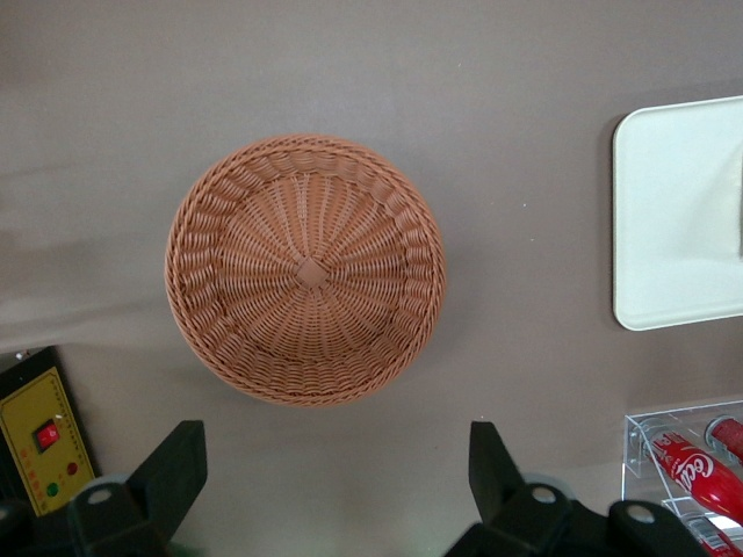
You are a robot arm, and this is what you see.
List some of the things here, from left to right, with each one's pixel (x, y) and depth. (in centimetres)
- yellow black control box: [45, 460]; 47.8 cm
- round wicker basket: [301, 269]; 51.4 cm
- clear plastic container: [642, 478]; 61.6 cm
- white rectangular tray: [678, 168]; 52.7 cm
- red soda bottle: [712, 484]; 49.0 cm

